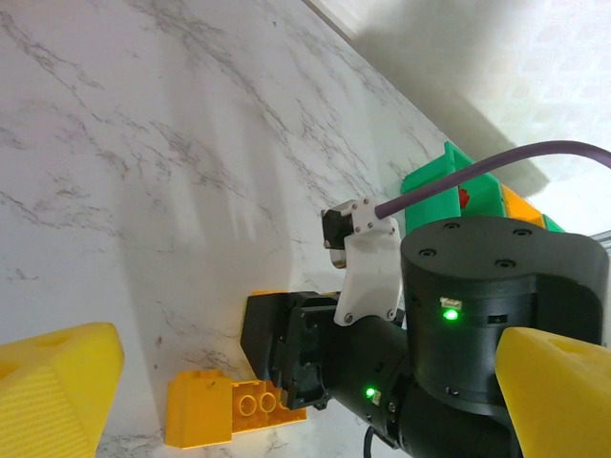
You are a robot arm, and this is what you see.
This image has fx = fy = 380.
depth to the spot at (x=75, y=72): 29 cm.
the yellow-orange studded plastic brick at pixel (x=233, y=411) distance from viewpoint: 25 cm.
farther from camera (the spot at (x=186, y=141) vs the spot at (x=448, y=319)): The spot at (x=186, y=141).
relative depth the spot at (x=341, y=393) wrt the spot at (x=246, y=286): -10 cm.
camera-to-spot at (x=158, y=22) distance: 35 cm.
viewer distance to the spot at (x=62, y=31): 29 cm.
